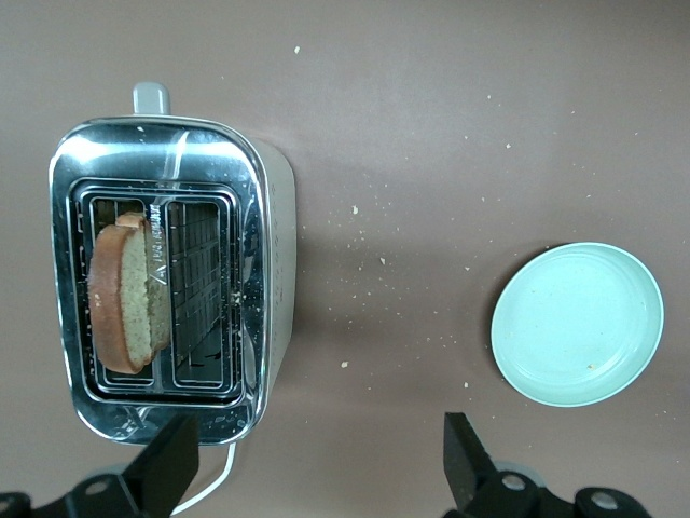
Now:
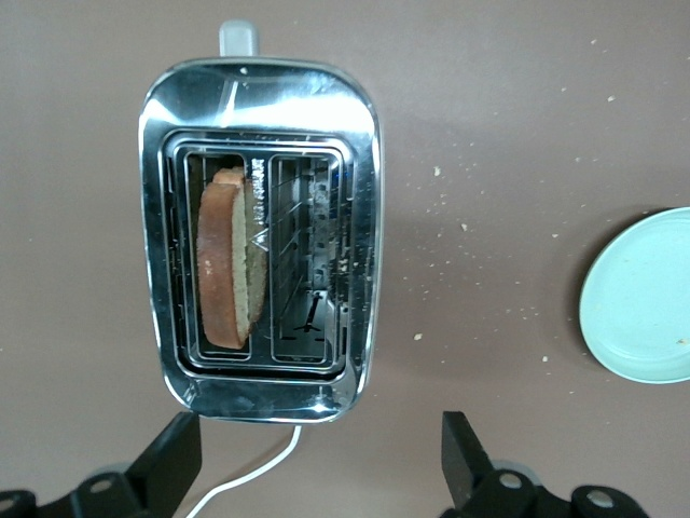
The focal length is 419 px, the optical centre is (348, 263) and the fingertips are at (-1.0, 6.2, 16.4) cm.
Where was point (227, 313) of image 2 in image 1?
[117, 341]
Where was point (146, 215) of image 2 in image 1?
[55, 253]
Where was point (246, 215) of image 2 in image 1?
[146, 253]
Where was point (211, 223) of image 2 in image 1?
[102, 261]
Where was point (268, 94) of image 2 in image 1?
[162, 149]
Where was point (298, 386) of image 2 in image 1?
[199, 410]
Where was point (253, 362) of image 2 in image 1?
[157, 387]
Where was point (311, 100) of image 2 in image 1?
[200, 154]
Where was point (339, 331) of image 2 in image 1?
[234, 358]
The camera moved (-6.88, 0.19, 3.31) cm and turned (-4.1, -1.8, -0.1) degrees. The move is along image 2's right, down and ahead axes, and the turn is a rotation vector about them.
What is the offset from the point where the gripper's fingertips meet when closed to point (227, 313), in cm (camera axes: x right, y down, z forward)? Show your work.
Same point in image 1: (117, 341)
Lens distortion: small
Corrected for the turn = (117, 341) rotated by (4.1, 1.8, 0.1) degrees = (136, 309)
Shift in x = 136 - 227 = -91 px
Pixels from centre = 136 - 348 = -212 px
Depth = (focal length * move right - pixels from centre * move ahead) / shift = (419 * (-6.88) - (-212) * 3.31) / (-91) = (-2882.72 - (-701.72)) / (-91) = -2181 / (-91) = 24.0 cm
Right of the camera = (x - centre x) * depth / focal length = (227 - 348) * 24.0 / 419 = -6.9 cm
Down from the camera = (y - centre y) * depth / focal length = (313 - 263) * 24.0 / 419 = 2.9 cm
Offset = (right, down, depth) - fingertips = (-6.9, 2.9, 24.0) - (-1.0, 6.2, 16.4) = (-5.9, -3.3, 7.6) cm
Between the fingers? no
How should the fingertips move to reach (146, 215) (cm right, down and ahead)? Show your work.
Same point in image 1: (55, 253)
Lens distortion: small
Corrected for the turn = (55, 253) rotated by (4.1, 1.8, 0.1) degrees = (73, 223)
Shift in x = 73 - 146 = -73 px
Pixels from centre = 73 - 348 = -275 px
Depth = (focal length * move right - pixels from centre * move ahead) / shift = (419 * (-6.88) - (-275) * 3.31) / (-73) = (-2882.72 - (-910.25)) / (-73) = -1972.47 / (-73) = 27.0 cm
Right of the camera = (x - centre x) * depth / focal length = (146 - 348) * 27.0 / 419 = -13.0 cm
Down from the camera = (y - centre y) * depth / focal length = (215 - 263) * 27.0 / 419 = -3.1 cm
Offset = (right, down, depth) - fingertips = (-13.0, -3.1, 27.0) - (-1.0, 6.2, 16.4) = (-12.0, -9.3, 10.6) cm
Between the fingers? no
